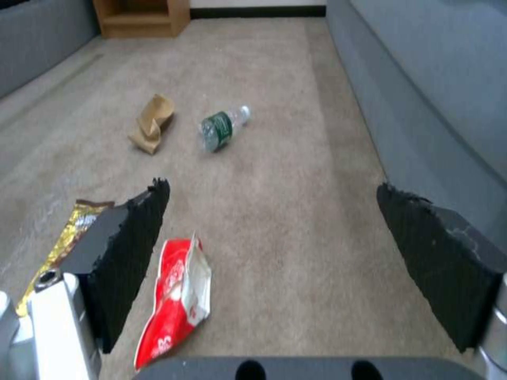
The packet near (177,295) lies at roughly 363 mm from the camera.
A gripper closing on the packet near (177,295) needs an opening of about 87 mm.
